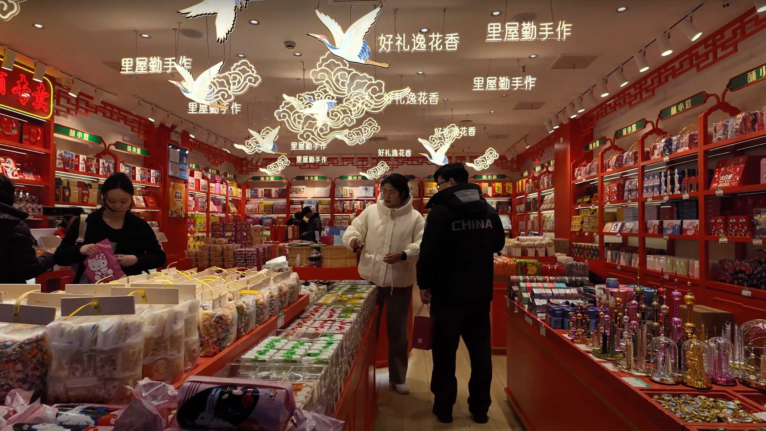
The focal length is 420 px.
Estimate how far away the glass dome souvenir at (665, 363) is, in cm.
170.9
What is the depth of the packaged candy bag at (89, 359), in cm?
110.5
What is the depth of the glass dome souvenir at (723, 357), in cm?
169.5
